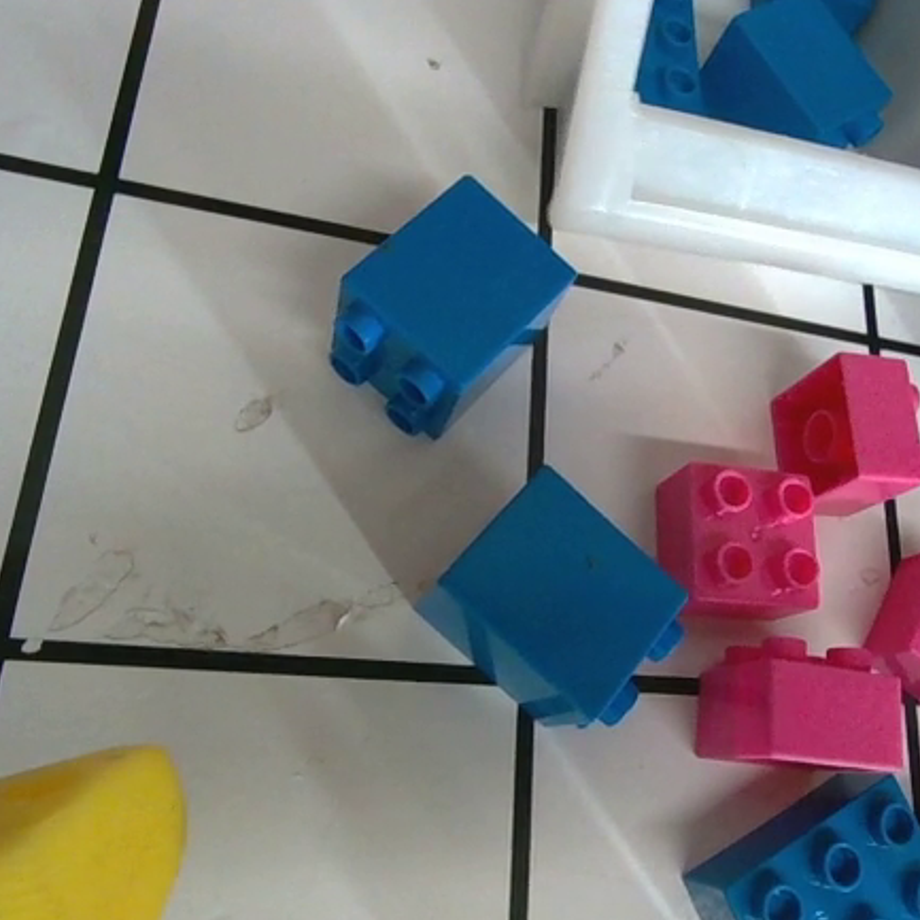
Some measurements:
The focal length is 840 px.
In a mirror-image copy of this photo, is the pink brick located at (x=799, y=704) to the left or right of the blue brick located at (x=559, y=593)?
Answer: Left.
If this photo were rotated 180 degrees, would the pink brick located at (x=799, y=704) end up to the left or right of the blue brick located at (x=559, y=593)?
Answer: Left.
